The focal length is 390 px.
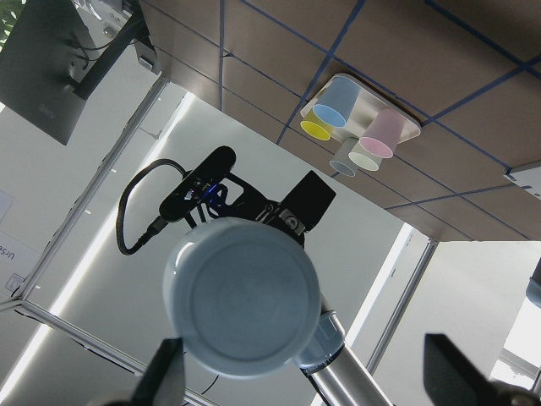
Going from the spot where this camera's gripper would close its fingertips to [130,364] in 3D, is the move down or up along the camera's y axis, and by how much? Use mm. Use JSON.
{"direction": "down", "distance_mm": 500}

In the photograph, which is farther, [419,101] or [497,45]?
[419,101]

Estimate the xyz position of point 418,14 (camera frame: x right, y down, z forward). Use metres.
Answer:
(0.206, -0.266, 0.555)

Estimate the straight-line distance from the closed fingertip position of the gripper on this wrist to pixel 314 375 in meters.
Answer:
0.432

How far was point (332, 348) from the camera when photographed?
1.529 feet

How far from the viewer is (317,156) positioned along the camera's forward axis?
133.1 centimetres

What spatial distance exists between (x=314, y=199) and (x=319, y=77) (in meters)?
0.645

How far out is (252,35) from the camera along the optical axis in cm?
84.1

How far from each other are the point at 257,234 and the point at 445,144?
784mm

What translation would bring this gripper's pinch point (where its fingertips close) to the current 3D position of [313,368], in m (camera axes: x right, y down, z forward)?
(0.045, 0.172, 0.387)

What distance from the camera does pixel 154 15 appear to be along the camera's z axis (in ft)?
3.290

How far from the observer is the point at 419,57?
0.632 m

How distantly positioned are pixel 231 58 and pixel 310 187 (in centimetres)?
81.6

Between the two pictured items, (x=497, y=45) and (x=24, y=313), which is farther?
(x=24, y=313)

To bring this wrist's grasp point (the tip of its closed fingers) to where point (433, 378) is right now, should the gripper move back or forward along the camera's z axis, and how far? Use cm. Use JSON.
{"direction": "back", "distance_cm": 2.4}

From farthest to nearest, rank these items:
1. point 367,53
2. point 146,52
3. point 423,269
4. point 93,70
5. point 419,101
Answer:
point 423,269 > point 146,52 > point 93,70 > point 419,101 > point 367,53

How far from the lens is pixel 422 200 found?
1195 mm

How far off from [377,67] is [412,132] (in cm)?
18.5

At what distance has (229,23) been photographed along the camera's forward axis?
84.2 centimetres

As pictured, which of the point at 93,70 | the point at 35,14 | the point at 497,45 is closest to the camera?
the point at 497,45

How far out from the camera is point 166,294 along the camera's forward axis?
0.155 m

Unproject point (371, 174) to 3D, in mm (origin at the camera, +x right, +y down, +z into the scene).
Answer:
(309, -89, 1226)

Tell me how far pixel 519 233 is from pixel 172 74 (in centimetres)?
117.0

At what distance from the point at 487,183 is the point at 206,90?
0.887 meters

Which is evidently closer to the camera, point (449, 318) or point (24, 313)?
point (24, 313)

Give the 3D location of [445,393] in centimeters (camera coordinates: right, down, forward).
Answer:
(5.6, 6.2, 12.7)

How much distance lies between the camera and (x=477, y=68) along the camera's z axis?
0.590m
